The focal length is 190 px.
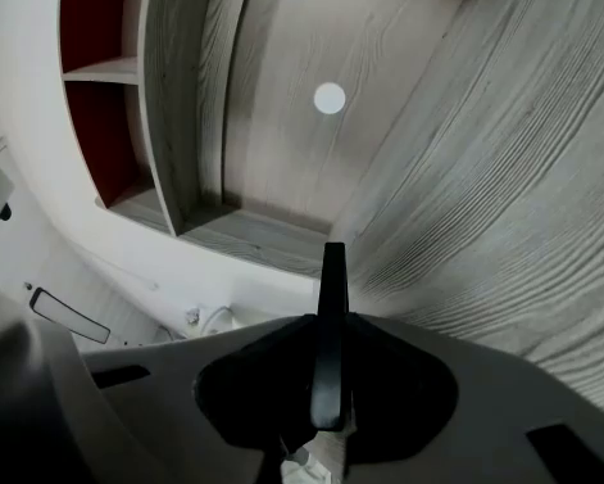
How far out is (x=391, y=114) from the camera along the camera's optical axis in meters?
0.245

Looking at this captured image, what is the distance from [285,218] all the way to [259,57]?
355 millimetres

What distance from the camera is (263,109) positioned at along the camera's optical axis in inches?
11.75

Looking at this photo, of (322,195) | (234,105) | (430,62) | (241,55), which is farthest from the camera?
(322,195)

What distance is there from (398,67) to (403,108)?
6.4cm

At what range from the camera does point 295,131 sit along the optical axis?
31.8 cm

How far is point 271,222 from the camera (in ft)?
1.603

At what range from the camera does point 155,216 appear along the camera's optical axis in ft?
1.401

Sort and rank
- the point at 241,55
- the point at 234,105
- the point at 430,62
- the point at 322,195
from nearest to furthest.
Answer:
the point at 430,62, the point at 241,55, the point at 234,105, the point at 322,195

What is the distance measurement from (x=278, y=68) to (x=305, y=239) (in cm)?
36.3

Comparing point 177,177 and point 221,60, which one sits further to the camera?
point 177,177

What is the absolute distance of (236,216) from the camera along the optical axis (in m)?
0.477

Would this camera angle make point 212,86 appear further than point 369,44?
Yes

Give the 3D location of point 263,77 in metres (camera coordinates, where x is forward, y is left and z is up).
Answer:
(0.254, 0.073, 0.265)

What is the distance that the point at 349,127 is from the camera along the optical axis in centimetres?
28.4

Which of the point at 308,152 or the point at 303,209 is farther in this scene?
the point at 303,209

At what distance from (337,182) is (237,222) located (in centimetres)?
25.8

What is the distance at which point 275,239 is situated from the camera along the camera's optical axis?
46.6 cm

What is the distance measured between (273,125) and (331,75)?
0.136 metres

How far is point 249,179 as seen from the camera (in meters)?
0.427

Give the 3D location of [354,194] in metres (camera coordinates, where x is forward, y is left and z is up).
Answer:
(0.382, -0.108, 0.098)

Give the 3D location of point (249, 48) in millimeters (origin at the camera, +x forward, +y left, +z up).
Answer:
(217, 95, 297)
